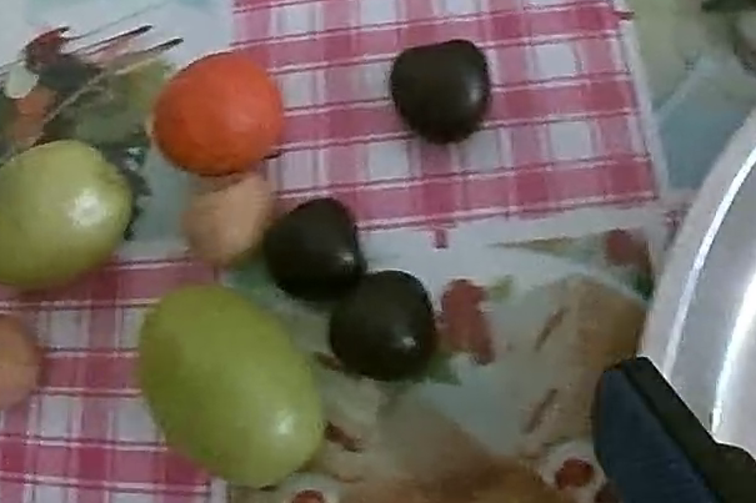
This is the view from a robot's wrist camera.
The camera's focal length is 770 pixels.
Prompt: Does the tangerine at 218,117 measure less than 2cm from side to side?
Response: No.

